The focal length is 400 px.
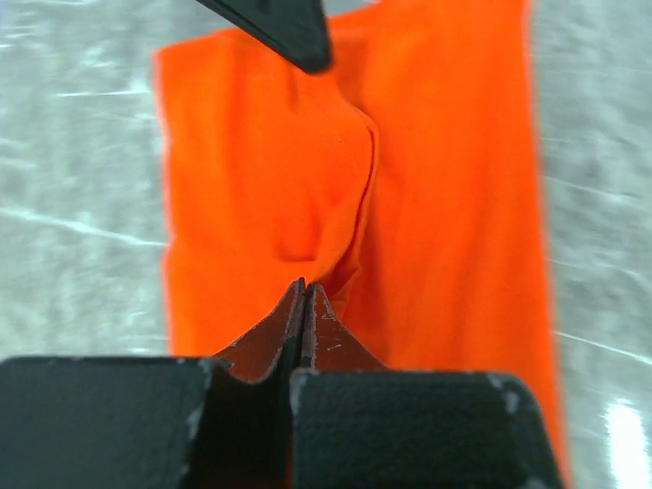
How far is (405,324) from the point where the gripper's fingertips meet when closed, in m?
0.084

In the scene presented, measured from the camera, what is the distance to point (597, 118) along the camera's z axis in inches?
8.21

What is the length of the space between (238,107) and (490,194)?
0.558ft

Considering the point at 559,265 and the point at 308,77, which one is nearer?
the point at 559,265

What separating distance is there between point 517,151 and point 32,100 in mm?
413

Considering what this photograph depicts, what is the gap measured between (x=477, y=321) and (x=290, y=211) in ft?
0.407

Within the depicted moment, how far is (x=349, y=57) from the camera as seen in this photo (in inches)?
9.88

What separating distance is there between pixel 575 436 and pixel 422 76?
0.205 m

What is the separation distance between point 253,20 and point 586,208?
7.24 inches

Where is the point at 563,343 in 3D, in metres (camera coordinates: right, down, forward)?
(0.118, 0.048, 0.194)

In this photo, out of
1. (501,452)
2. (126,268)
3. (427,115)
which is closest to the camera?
(501,452)

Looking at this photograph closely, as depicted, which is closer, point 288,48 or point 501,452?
point 501,452

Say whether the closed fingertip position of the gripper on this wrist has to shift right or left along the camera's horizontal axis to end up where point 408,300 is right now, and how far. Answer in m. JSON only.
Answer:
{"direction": "right", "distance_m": 0.051}

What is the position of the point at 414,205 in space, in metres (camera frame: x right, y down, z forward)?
(0.051, -0.024, 0.225)

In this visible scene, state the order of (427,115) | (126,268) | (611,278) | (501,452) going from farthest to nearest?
1. (126,268)
2. (427,115)
3. (611,278)
4. (501,452)

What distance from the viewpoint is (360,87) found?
245 mm

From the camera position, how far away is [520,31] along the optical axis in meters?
0.225

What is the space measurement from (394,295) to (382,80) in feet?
0.422

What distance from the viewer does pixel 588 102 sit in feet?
0.694

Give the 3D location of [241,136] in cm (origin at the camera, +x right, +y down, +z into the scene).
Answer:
(-5.5, -7.4, 26.5)

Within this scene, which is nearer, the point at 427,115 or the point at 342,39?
the point at 427,115

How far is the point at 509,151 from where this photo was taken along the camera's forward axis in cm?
21.5

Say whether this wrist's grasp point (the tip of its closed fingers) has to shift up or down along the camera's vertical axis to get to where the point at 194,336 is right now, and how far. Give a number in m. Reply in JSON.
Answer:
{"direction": "down", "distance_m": 0.039}

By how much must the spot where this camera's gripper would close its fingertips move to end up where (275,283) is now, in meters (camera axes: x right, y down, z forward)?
(-0.023, 0.004, 0.087)

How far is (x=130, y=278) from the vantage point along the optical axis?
0.288 metres

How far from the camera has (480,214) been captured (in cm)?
21.4

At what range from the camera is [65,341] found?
297 millimetres
